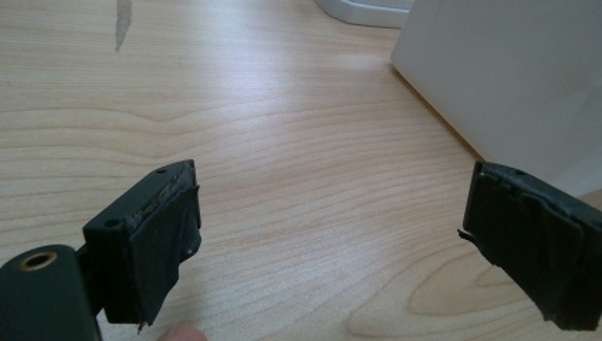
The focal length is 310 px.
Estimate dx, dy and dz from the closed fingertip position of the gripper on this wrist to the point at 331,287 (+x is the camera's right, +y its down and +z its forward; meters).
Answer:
(0.002, 0.038, 0.006)

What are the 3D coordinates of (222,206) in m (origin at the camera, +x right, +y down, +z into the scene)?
(-0.034, 0.015, 0.131)

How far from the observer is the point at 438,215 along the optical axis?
6.32 inches

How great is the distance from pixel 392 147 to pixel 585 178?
0.107 m

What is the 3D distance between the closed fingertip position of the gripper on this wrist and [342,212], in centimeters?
3.6

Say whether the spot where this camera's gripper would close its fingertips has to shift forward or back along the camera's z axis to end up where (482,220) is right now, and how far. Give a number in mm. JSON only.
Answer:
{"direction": "back", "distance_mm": 26}

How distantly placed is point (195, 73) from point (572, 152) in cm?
21.3

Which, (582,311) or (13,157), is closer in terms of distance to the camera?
(582,311)

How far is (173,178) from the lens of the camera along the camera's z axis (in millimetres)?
79

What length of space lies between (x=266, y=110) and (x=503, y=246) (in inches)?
5.40

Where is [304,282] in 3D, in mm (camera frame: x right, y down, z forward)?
(1, 43, 118)

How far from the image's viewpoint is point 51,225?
10.8 cm

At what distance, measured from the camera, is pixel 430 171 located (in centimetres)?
18.4

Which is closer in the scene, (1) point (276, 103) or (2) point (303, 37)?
(1) point (276, 103)

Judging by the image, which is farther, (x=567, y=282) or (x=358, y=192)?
(x=358, y=192)

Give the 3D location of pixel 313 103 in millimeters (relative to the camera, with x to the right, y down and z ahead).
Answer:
(8, -44, 199)

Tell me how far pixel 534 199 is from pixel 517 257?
0.016 meters

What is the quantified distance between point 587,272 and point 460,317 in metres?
0.074

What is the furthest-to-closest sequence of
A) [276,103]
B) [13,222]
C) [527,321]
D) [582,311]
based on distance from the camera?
[276,103] > [527,321] > [13,222] > [582,311]

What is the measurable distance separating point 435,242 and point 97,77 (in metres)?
0.194

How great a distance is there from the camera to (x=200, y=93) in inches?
6.98

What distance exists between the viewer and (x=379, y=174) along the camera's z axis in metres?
0.171

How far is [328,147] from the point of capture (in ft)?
0.571

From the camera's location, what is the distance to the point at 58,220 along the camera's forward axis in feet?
0.361

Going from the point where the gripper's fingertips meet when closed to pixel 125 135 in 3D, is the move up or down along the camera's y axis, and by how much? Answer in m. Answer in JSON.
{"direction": "up", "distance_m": 0.024}

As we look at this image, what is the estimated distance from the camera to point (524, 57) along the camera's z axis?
168 millimetres

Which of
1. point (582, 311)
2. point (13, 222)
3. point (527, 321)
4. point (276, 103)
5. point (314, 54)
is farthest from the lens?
point (314, 54)
